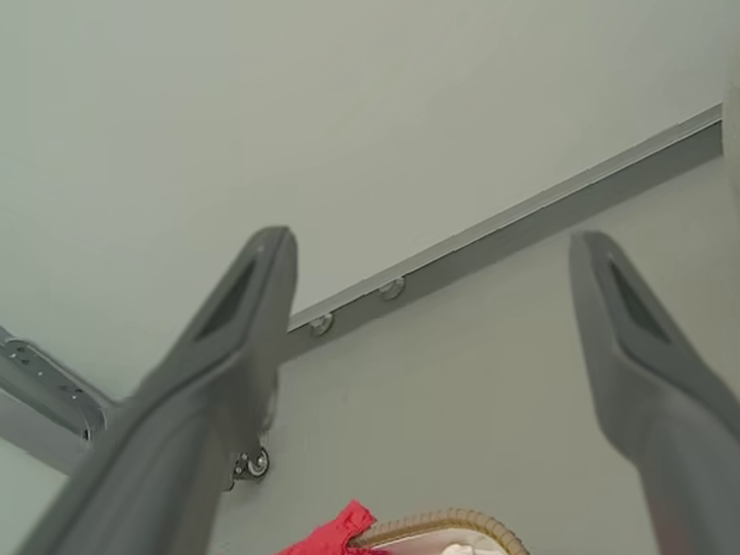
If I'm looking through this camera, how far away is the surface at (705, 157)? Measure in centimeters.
75.7 cm
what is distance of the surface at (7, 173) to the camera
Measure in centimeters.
73.8 cm
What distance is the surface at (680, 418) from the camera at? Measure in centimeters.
7.6 cm
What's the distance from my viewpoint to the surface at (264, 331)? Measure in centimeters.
9.5 cm
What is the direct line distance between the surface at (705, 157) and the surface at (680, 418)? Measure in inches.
30.8 in
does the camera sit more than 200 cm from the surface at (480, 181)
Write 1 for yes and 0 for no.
0
